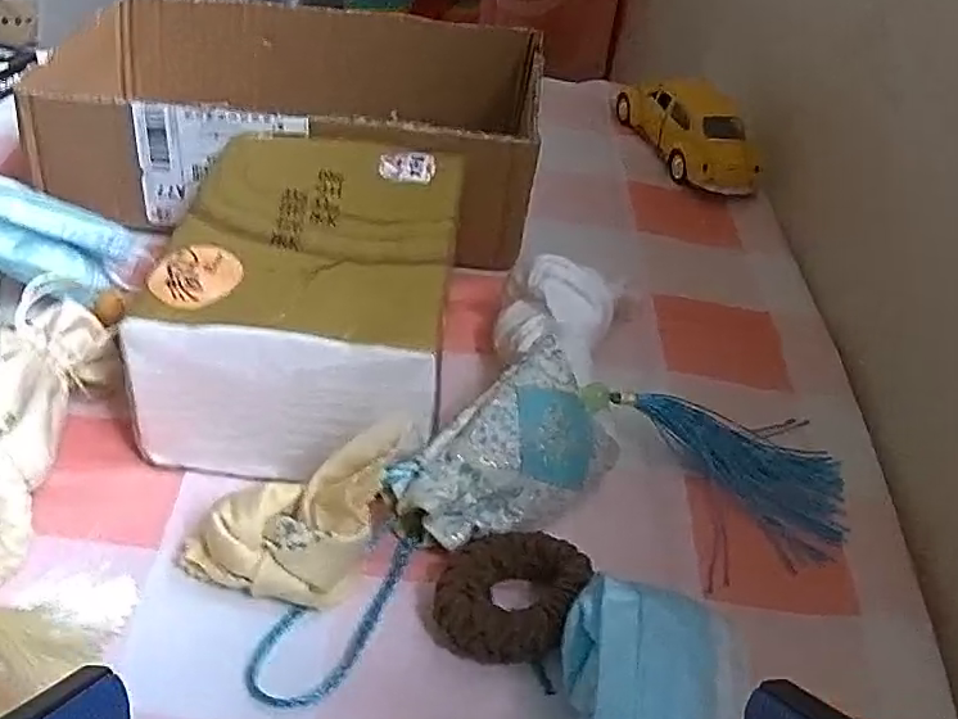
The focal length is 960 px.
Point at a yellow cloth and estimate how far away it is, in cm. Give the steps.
Pixel: (283, 539)
Edge pixels: (286, 482), (340, 595)
Apparent size = sqrt((340 - 286)**2 + (595 - 482)**2) = 125 px
Real size ~ 3.5 cm
Distance = focal length * real size / apparent size = 960 * 3.5 / 125 = 26.9 cm
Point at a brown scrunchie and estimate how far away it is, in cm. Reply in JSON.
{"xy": [483, 632], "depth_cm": 25.5}
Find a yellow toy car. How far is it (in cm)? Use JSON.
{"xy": [690, 122], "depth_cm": 48.3}
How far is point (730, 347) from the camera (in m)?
0.384
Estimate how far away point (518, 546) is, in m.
0.279
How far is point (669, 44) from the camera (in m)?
0.739
